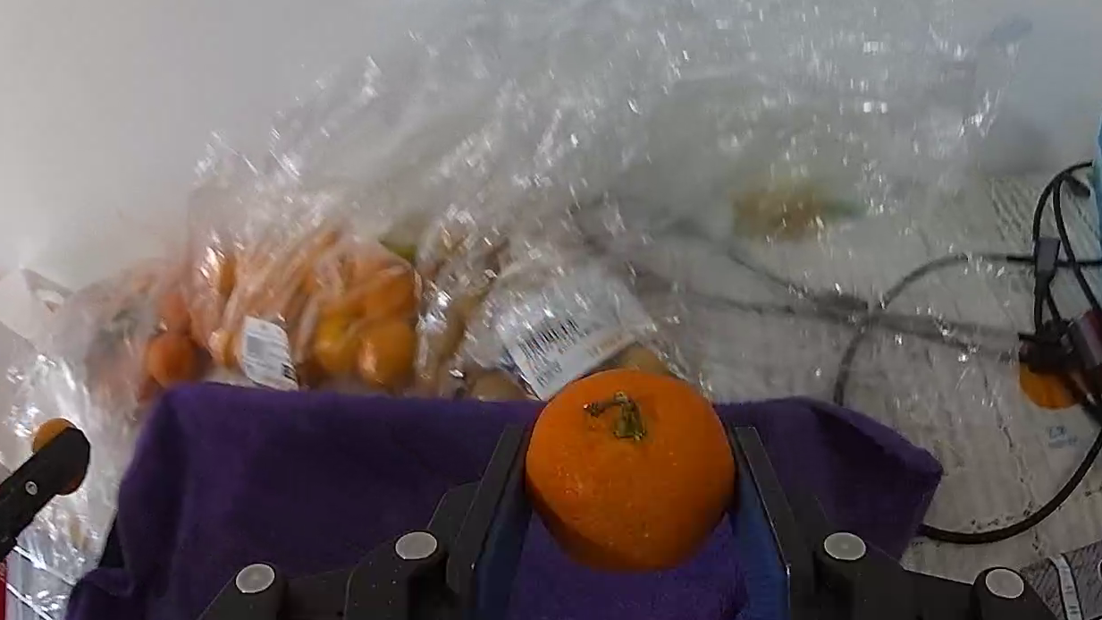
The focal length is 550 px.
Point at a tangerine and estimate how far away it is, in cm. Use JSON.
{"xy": [629, 469], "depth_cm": 9.4}
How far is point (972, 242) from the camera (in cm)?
21.0
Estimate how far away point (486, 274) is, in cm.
22.3
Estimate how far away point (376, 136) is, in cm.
24.4
